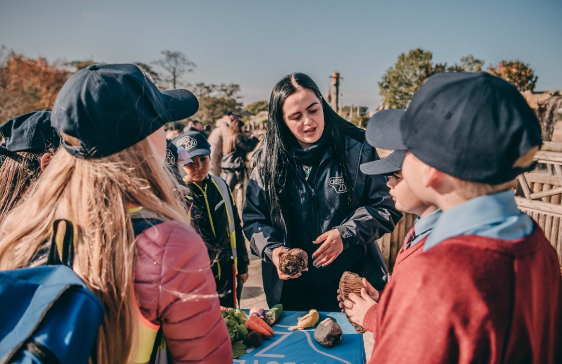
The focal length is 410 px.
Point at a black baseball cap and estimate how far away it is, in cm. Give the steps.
Location: (470, 127)
Endpoints: (404, 113), (541, 141)
Apparent size = √((541 - 404)² + (141 - 113)²) = 140 px
Physical size ≈ 20.5 cm
Distance = focal length × physical size / apparent size = 410 × 20.5 / 140 = 60.0 cm
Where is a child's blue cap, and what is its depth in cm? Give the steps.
Location: (115, 108)
Endpoints: (51, 117), (196, 98)
Apparent size = √((196 - 51)² + (117 - 98)²) = 146 px
Physical size ≈ 23.2 cm
Distance = focal length × physical size / apparent size = 410 × 23.2 / 146 = 65.2 cm
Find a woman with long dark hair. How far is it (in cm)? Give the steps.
Location: (315, 199)
Endpoints: (300, 73), (327, 309)
Apparent size = √((327 - 300)² + (309 - 73)²) = 238 px
Physical size ≈ 75.3 cm
Distance = focal length × physical size / apparent size = 410 × 75.3 / 238 = 129.7 cm
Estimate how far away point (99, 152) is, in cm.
64.5
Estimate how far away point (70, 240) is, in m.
0.62
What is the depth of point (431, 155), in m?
0.62
